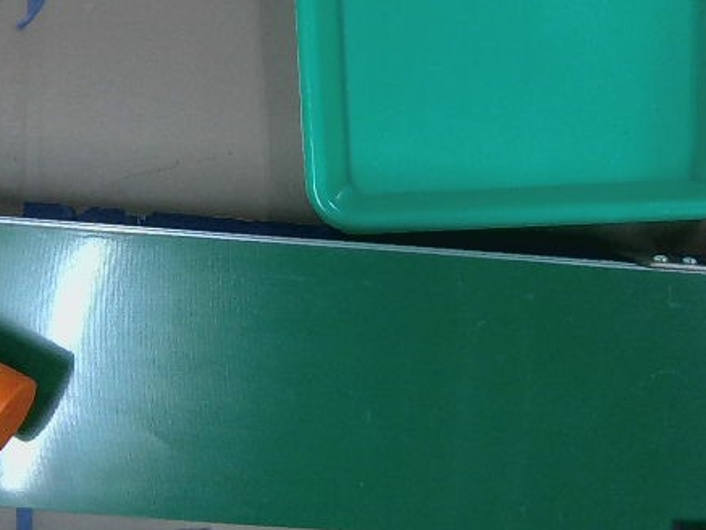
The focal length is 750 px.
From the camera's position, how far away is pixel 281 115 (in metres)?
0.434

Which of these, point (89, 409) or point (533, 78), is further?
point (533, 78)

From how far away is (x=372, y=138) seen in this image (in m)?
0.428

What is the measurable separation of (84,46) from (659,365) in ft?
1.180

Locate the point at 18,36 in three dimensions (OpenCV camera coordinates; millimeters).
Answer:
(-190, -130, 435)

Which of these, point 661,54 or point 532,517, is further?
point 661,54

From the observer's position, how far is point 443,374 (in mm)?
381

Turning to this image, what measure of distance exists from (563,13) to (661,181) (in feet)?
0.362

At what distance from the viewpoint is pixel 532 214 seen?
41.0cm

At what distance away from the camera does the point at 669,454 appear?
383 millimetres

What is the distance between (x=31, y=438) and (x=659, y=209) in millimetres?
357

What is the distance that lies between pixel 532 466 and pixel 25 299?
0.273 meters

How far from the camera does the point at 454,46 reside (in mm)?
420

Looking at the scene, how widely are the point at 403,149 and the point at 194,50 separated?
131 millimetres

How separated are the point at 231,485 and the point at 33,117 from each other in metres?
0.239

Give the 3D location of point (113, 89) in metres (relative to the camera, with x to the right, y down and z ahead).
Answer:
(-0.137, -0.100, 0.437)

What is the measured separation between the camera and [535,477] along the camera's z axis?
1.271ft

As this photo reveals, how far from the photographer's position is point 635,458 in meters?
0.384

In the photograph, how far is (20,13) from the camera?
0.433m

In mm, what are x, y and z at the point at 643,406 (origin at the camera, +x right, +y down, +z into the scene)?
(149, 73, 380)

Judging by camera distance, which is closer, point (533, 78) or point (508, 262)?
point (508, 262)
